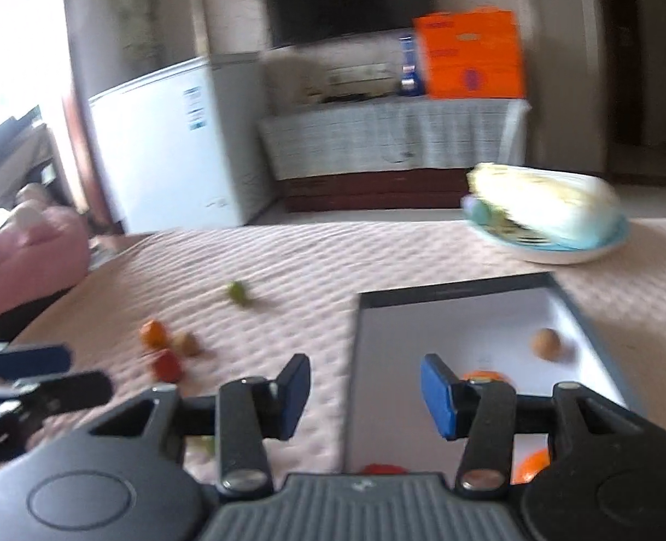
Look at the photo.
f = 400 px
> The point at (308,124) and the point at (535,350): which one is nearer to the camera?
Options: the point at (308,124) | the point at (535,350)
the point at (535,350)
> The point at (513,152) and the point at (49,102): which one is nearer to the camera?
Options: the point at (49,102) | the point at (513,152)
the point at (513,152)
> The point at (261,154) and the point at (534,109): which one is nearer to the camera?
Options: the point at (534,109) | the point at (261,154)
the point at (534,109)
